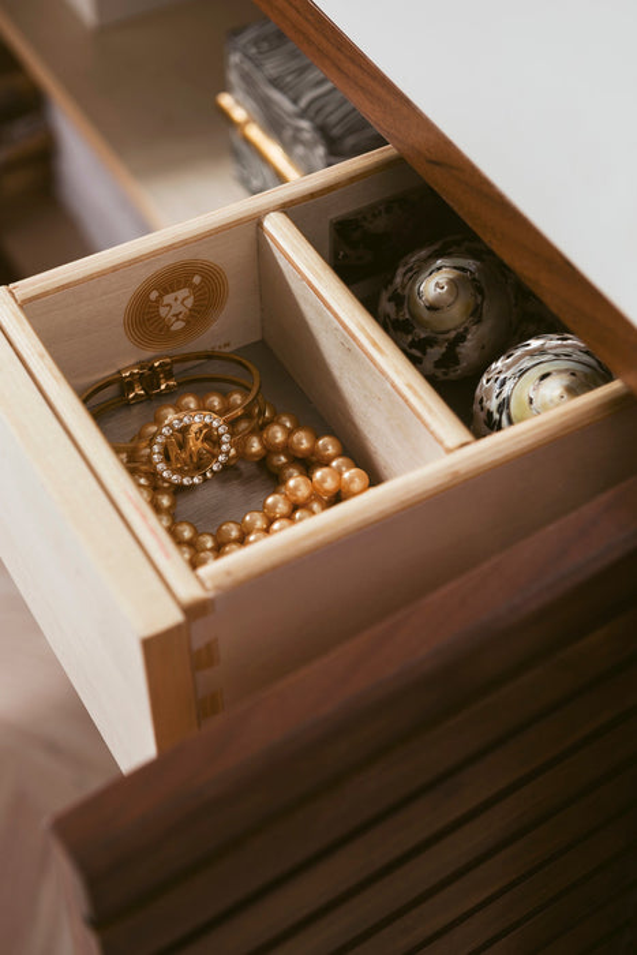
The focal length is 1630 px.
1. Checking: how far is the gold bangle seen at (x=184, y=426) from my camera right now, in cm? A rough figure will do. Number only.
62
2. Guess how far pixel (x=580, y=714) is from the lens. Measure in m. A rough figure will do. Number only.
0.51
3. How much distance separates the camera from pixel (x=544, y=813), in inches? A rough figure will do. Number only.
21
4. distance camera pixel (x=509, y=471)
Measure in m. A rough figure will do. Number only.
0.52
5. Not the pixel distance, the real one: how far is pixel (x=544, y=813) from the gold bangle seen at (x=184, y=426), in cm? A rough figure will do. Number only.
20
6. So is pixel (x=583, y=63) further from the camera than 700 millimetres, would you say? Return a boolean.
False
